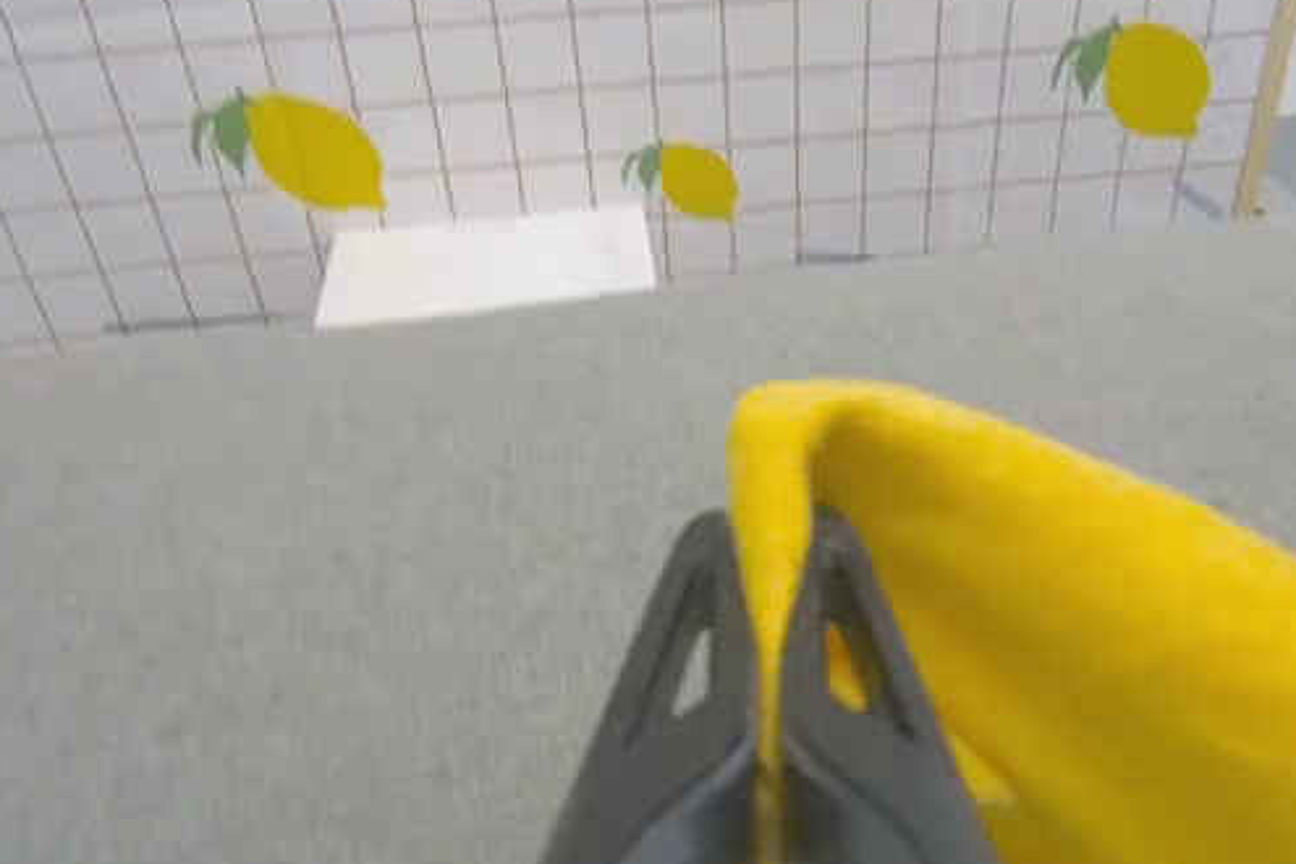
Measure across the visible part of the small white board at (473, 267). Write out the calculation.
Real span ≈ 22.4 cm
Edges: (325, 281), (653, 251)
Span in pixels = √((653 - 325)² + (281 - 251)²) = 329 px
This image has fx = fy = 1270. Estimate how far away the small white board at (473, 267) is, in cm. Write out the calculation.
Depth = focal length × real span / span in pixels = 1270 × 22.4 / 329 = 86.5 cm
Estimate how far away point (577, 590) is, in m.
0.291
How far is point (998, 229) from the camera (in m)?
0.963
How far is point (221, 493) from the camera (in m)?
0.332
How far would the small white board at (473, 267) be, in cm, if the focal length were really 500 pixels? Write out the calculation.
Depth = focal length × real span / span in pixels = 500 × 22.4 / 329 = 34.0 cm
